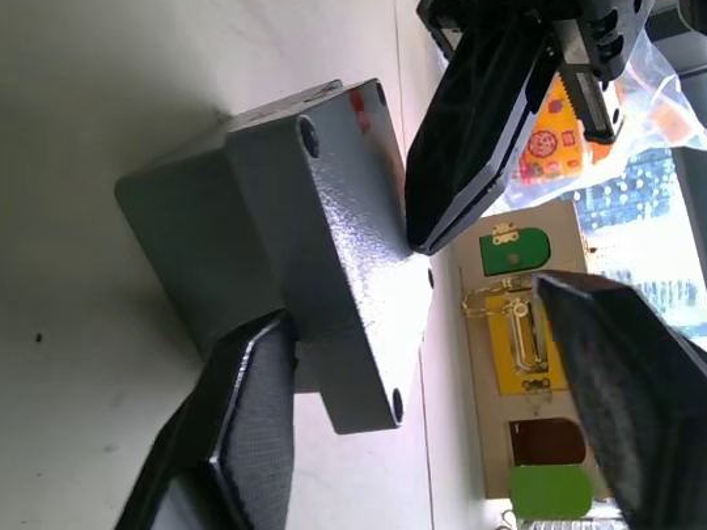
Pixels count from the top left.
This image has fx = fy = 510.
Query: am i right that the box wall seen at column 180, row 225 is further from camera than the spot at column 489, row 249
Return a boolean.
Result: false
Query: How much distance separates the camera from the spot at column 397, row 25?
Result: 0.459 metres
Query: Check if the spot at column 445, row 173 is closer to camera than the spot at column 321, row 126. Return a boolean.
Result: false
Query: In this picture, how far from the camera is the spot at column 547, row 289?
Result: 0.100 metres
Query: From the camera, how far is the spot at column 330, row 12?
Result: 0.285 metres
